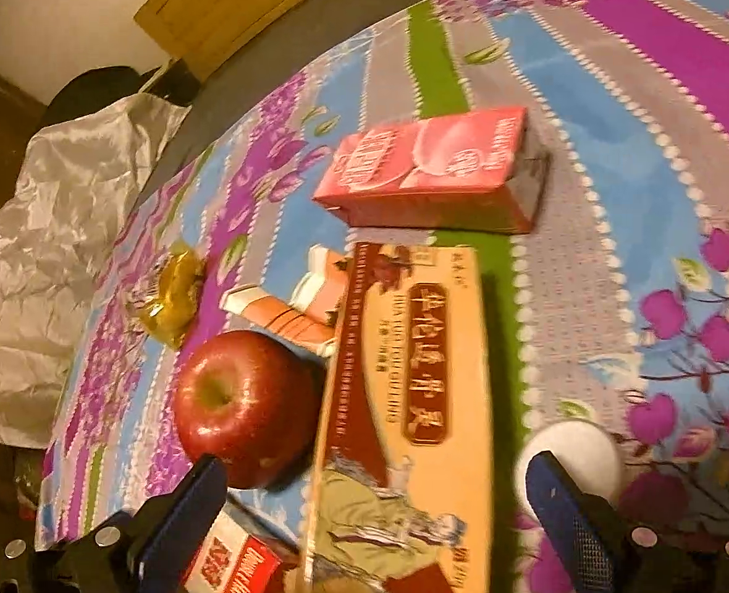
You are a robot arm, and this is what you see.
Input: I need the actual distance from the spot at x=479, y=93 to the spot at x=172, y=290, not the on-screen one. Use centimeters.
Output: 29.8 cm
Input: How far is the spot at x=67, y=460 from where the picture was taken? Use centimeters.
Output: 44.7 cm
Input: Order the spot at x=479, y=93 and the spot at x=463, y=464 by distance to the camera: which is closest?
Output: the spot at x=463, y=464
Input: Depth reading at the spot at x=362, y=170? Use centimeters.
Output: 20.5 cm
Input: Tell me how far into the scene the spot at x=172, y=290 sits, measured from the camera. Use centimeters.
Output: 31.3 cm
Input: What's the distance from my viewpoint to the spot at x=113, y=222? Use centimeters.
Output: 115.5 cm
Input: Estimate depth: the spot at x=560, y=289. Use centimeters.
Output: 13.8 cm
